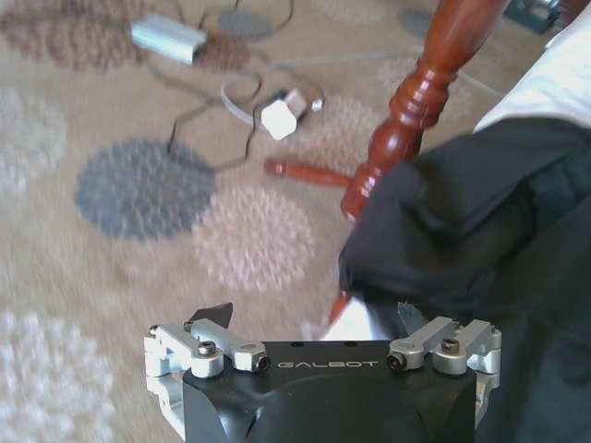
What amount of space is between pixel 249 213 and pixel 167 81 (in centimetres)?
64.1

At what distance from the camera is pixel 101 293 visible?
831 millimetres

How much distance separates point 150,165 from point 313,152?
0.52 m

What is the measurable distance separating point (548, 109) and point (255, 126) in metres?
0.94

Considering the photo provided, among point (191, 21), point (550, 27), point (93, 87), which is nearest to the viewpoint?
point (93, 87)

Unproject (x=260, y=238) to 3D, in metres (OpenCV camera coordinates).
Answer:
(-0.100, 0.034, 0.999)

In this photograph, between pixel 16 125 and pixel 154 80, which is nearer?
pixel 16 125

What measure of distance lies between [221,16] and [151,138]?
2.795 ft

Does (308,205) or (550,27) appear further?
(550,27)

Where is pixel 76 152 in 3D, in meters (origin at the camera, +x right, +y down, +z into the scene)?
(-0.638, -0.212, 1.040)

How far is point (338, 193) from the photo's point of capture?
3.791 ft

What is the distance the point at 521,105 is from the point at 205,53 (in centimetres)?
128.0

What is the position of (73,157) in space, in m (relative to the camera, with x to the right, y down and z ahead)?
(-0.639, -0.197, 1.029)

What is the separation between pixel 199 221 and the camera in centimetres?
99.1

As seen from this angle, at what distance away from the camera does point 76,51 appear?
4.215 feet

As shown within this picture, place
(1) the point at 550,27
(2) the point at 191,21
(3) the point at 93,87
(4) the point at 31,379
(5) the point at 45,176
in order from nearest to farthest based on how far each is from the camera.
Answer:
1. (4) the point at 31,379
2. (5) the point at 45,176
3. (3) the point at 93,87
4. (2) the point at 191,21
5. (1) the point at 550,27

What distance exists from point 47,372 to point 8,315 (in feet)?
0.52

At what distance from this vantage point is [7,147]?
3.283 ft

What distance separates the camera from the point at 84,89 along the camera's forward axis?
1186 mm

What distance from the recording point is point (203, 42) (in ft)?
4.64

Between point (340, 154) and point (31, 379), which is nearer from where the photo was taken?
point (31, 379)

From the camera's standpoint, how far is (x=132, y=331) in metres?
0.80

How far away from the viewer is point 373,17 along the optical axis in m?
1.96
